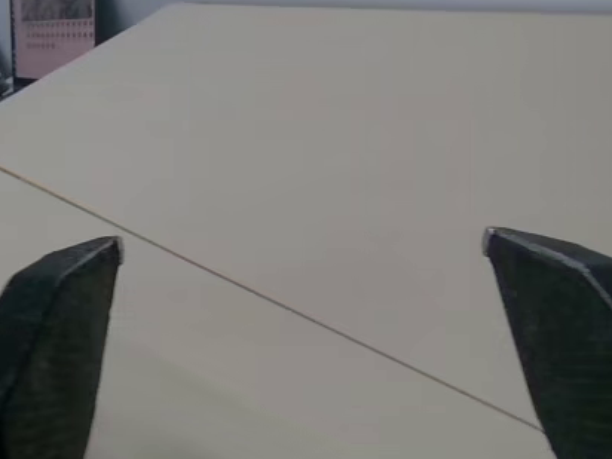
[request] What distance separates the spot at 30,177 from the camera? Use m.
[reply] 0.536 m
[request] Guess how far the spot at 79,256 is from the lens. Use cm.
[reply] 8.7 cm
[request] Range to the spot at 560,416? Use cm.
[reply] 8.3 cm
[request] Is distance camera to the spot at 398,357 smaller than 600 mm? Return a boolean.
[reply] true
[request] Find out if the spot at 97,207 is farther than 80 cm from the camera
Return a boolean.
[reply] false
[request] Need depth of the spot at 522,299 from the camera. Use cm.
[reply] 9.5 cm
